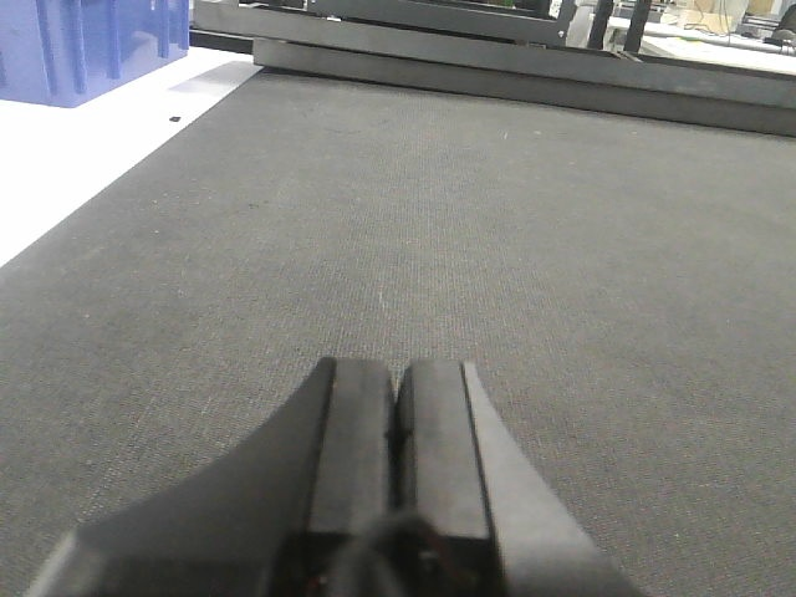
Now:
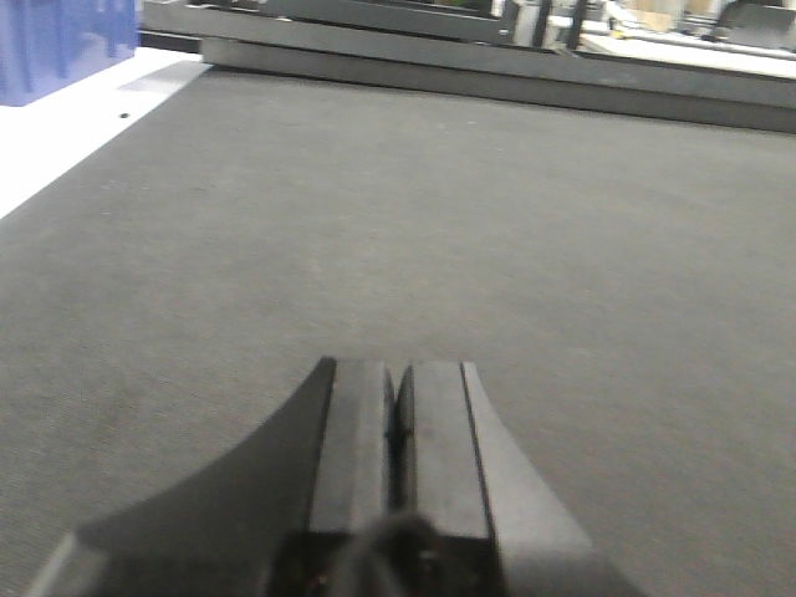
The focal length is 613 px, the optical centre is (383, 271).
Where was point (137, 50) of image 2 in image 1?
[189, 50]
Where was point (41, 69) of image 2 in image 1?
[92, 69]
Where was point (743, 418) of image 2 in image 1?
out of view
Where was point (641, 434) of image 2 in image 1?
[783, 534]
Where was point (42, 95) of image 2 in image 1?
[93, 96]
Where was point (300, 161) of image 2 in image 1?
[358, 173]
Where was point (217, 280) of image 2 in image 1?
[273, 313]
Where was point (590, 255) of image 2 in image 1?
[687, 291]
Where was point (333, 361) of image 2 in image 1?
on the gripper
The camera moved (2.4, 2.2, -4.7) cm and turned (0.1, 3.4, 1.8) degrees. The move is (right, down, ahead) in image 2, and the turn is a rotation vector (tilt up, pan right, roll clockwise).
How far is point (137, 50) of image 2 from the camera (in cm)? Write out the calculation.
Match in image 1: (189, 50)
Lens distortion: small
With the camera's turn undone = (189, 50) rotated by (-0.1, -3.4, -1.8) degrees = (141, 53)
Shift in x = 141 - 137 = 4 px, too small to triangulate
Estimated depth ≈ 119.6 cm
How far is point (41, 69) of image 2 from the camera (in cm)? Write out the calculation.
Match in image 1: (92, 69)
Lens distortion: small
With the camera's turn undone = (92, 69) rotated by (-0.1, -3.4, -1.8) degrees = (40, 74)
Shift in y = 74 - 69 = 5 px, too small to triangulate
Estimated depth ≈ 81.6 cm
